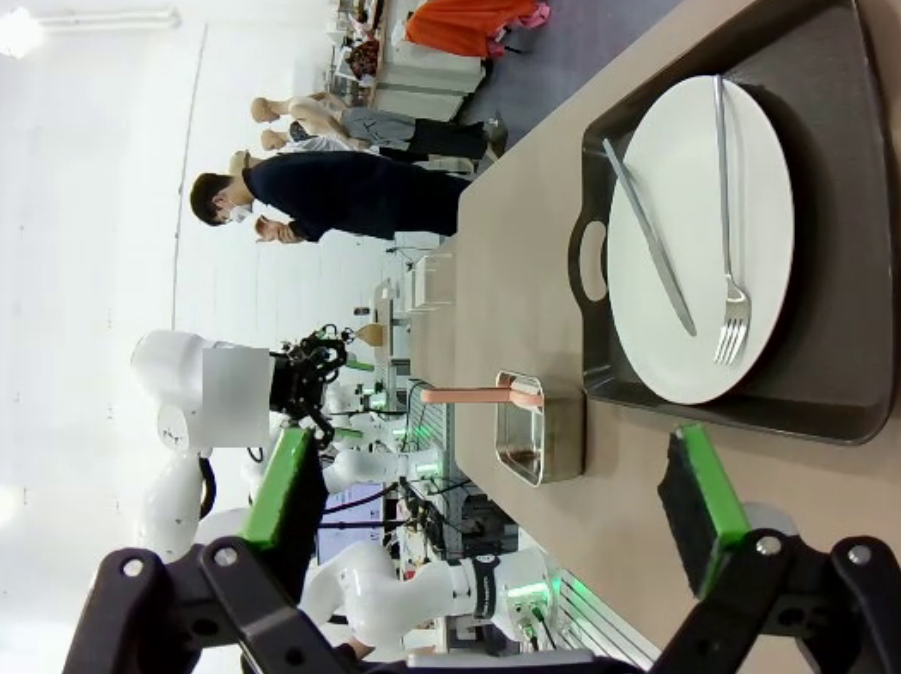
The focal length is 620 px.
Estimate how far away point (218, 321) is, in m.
4.209
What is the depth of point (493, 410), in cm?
105.3
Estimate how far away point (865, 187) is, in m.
0.327
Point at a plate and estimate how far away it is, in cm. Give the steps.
Position in the image: (670, 158)
Edge pixels: (683, 403), (713, 105)
Size in pixels = √((713 − 683)² + (403 − 105)²) = 300 px
True size ≈ 23.6 cm
Depth = focal length × true size / size in pixels = 620 × 23.6 / 300 = 48.8 cm
